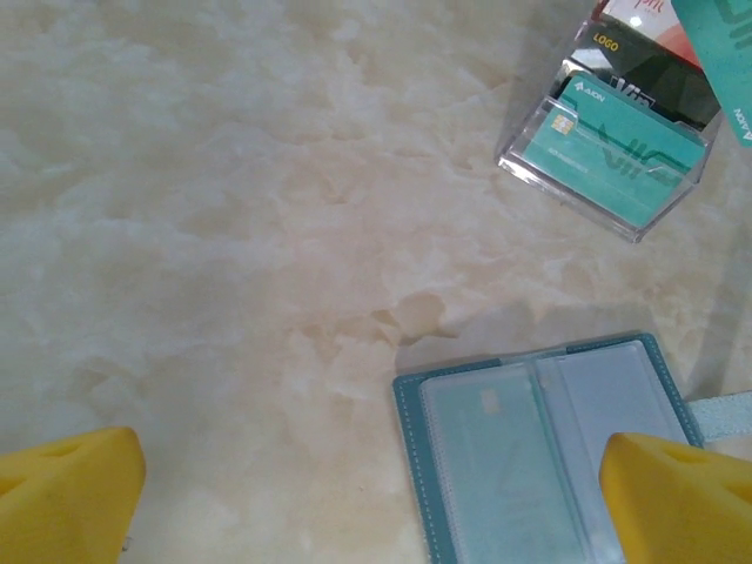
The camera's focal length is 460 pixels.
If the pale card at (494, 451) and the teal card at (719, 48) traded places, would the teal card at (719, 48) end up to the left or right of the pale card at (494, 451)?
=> left
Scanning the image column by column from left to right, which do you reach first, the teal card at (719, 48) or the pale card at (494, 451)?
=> the pale card
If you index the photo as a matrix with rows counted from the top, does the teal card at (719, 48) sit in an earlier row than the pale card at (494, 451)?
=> yes
